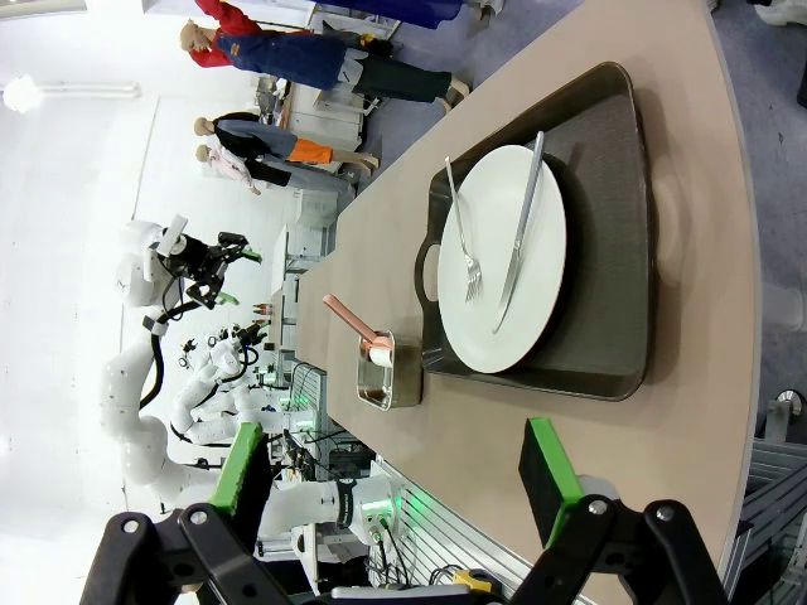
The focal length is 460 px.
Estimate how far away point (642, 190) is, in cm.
32.2
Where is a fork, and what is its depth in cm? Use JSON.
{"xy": [474, 271], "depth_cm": 55.7}
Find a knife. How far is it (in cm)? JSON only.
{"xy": [513, 267], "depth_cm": 47.6}
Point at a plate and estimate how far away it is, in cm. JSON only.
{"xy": [492, 192], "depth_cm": 52.9}
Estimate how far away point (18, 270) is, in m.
4.12
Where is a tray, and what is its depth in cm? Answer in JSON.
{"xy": [589, 353], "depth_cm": 38.7}
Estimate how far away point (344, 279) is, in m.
1.21
